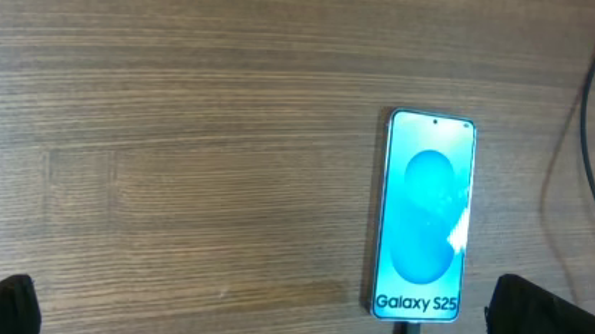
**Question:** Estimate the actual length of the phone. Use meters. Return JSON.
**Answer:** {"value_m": 0.14}

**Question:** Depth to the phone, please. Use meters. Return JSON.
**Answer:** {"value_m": 0.33}

